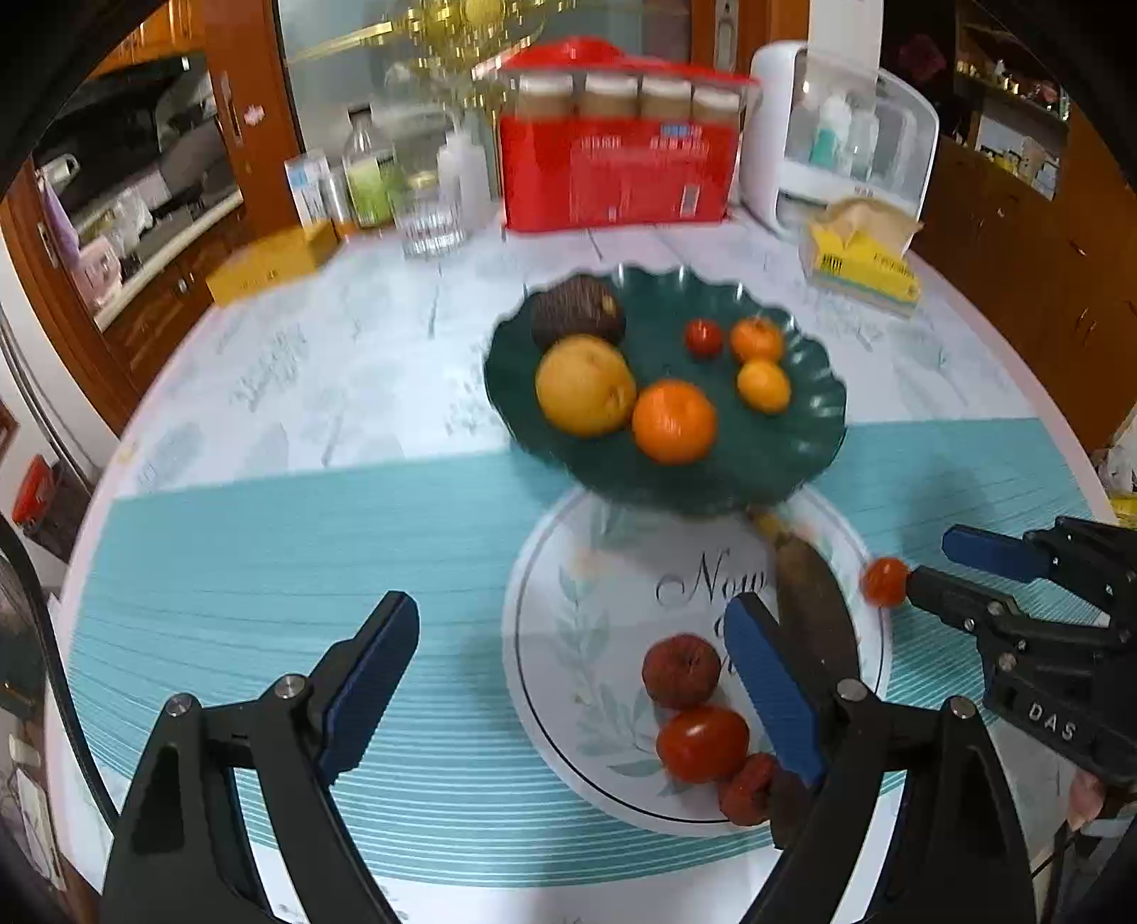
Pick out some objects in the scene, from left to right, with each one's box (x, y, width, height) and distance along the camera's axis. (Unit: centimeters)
yellow cardboard box: [207, 220, 133, 86], 41.6 cm
clear drinking glass: [391, 174, 74, 83], 40.1 cm
green scalloped plate: [484, 266, 362, 250], 23.8 cm
red gift box: [500, 39, 253, 193], 37.8 cm
dark avocado: [532, 275, 93, 76], 23.8 cm
yellow pear: [535, 335, 102, 103], 21.9 cm
orange tangerine: [632, 380, 85, 85], 21.6 cm
brown lychee: [642, 633, 79, 76], 15.6 cm
red tomato: [656, 705, 94, 79], 13.7 cm
cherry tomato: [684, 318, 39, 42], 27.6 cm
brown lychee: [718, 753, 60, 74], 12.2 cm
yellow tissue pack: [800, 200, 121, 116], 33.8 cm
yellow cardboard box: [800, 222, 121, 94], 33.7 cm
cherry tomato: [860, 557, 49, 50], 17.4 cm

